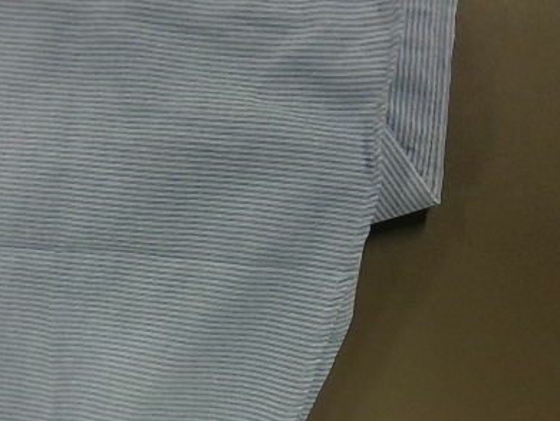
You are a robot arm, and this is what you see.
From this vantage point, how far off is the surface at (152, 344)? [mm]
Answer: 283
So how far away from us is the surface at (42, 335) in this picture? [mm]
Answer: 286
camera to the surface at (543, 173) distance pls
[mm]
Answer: 286
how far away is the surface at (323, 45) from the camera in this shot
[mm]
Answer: 291
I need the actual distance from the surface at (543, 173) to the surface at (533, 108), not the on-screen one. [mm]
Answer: 28
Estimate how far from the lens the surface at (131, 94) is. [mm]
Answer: 289
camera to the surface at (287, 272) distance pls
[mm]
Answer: 282
